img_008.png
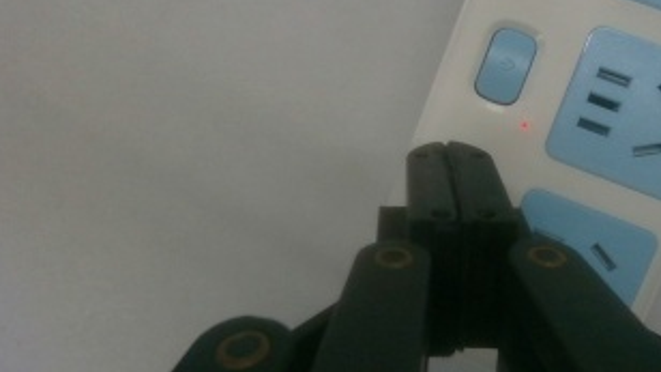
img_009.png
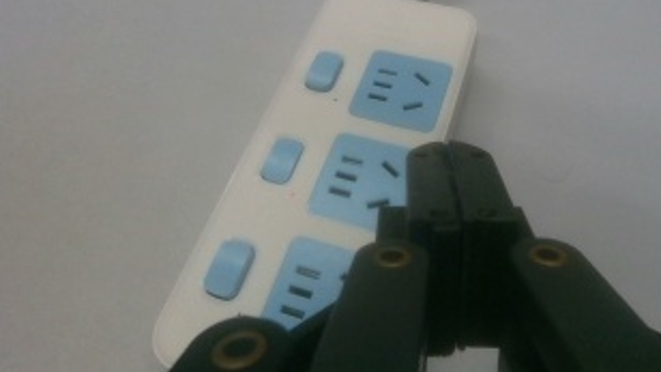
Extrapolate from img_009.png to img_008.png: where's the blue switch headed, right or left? right
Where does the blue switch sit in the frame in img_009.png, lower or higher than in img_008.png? lower
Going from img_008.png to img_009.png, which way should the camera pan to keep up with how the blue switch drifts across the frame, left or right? left
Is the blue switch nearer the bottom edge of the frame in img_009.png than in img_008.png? yes
